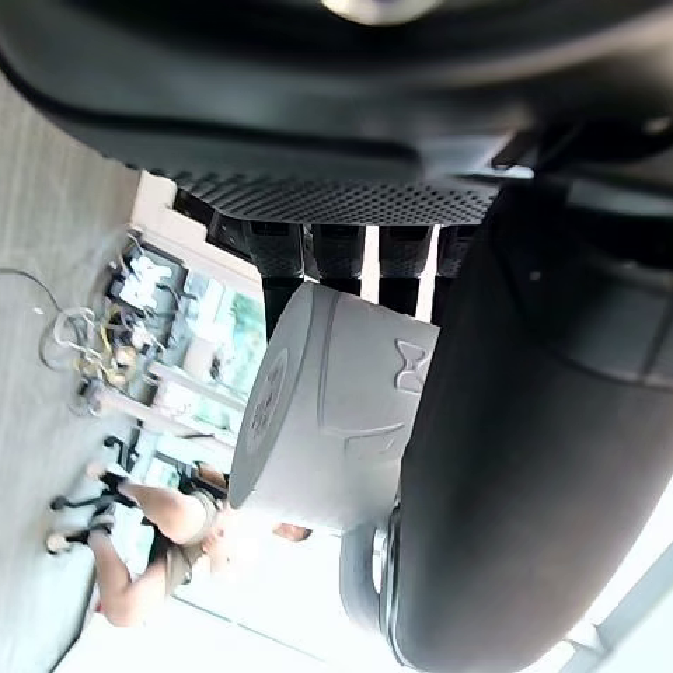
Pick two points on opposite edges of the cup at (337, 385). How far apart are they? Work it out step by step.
Physical size ≈ 5.8 cm
Endpoints: (301, 524), (360, 299)
Size in pixels = √((360 − 301)² + (524 − 299)²) = 233 px
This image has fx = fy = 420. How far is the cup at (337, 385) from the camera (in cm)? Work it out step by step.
Depth = focal length × physical size ÷ size in pixels = 420 × 5.8 ÷ 233 = 10.5 cm
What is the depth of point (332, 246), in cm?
13.1
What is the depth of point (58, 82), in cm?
4.5
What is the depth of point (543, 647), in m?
0.069
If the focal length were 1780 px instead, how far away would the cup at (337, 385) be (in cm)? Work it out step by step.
Depth = focal length × physical size ÷ size in pixels = 1780 × 5.8 ÷ 233 = 44.3 cm
